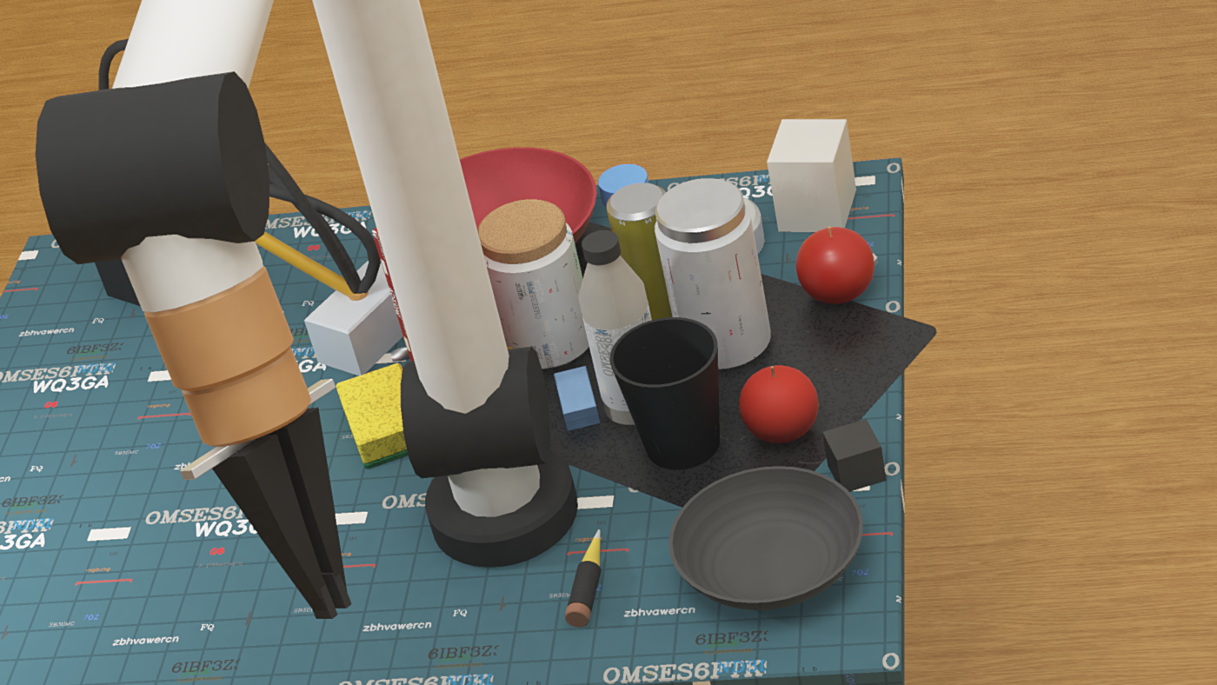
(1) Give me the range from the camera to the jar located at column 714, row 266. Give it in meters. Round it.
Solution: 2.0 meters
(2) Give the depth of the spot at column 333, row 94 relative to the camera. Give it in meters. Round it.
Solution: 3.8 meters
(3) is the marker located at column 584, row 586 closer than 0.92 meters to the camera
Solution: no
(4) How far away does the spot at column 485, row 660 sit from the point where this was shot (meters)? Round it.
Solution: 1.8 meters
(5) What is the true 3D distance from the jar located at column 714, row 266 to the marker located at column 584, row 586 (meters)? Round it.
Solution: 0.3 meters
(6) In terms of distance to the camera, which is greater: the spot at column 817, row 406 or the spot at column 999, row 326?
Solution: the spot at column 999, row 326
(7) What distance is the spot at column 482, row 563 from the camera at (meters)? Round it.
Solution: 1.9 meters
